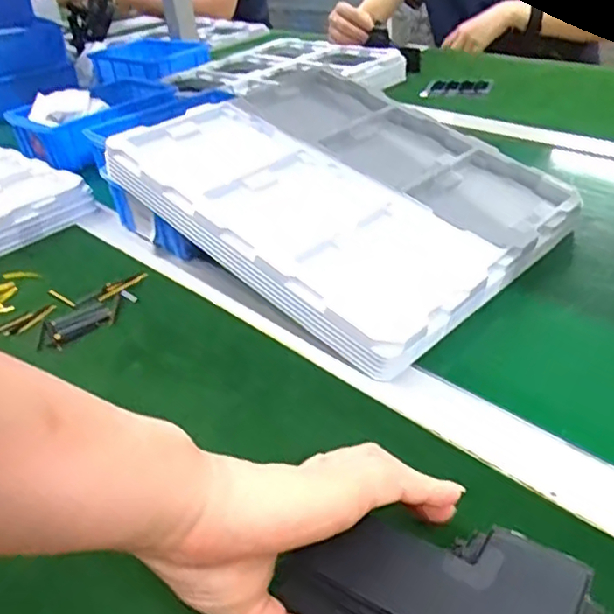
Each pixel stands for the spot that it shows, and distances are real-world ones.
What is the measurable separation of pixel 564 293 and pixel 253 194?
0.261 m

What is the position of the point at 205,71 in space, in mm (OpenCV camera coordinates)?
(-165, -386, 1045)

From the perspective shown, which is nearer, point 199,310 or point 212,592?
point 212,592

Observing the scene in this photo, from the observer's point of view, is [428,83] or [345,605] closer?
[345,605]

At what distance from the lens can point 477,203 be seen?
0.546m

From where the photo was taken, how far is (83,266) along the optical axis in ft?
2.067

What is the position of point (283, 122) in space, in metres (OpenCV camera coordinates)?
(-0.022, -0.176, 0.609)

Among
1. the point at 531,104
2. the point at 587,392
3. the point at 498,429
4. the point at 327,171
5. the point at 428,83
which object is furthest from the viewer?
the point at 428,83

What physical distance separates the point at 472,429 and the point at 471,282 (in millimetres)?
121

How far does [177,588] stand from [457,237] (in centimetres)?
34.1

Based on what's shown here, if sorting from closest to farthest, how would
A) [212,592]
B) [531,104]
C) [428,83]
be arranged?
[212,592], [531,104], [428,83]

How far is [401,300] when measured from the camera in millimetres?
439

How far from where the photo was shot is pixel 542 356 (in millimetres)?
470

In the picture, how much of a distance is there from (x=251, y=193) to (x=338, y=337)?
0.162m

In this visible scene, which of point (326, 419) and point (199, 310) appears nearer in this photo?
point (326, 419)

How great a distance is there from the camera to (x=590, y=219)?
0.586 meters

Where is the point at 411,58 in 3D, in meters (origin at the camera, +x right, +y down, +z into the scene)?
(0.164, -0.391, 1.002)

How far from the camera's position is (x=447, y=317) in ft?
1.451

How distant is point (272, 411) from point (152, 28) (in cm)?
138.6

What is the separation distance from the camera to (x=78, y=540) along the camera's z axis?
20.2 cm

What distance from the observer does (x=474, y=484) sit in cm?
34.7

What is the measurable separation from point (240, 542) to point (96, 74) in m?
1.093

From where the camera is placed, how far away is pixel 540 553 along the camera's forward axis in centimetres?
27.5
